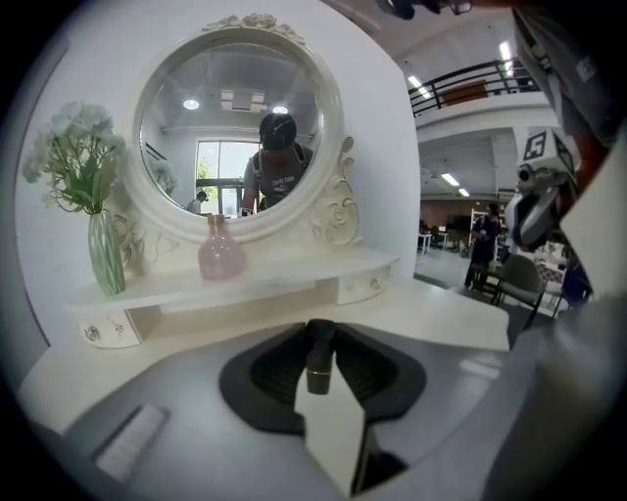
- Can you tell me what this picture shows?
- A fisheye view of a white vanity table with a round mirror, a green vase of pale flowers and a pink glass bottle, with a gripper in the foreground and a large indoor space to the right.
- I need the depth offset of the point at column 381, row 188 relative to the point at column 191, row 252, please.
- ~273 mm.
- Tell me the distance between the camera and the black makeup tube seen at column 320, row 357.
- ~93 mm.
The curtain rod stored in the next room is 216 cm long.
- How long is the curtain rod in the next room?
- 216 cm
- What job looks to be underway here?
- A hand-held gripper seems to be handling a small black tube at a white dressing table.
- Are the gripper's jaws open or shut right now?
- The jaws look closed around a small black tube.
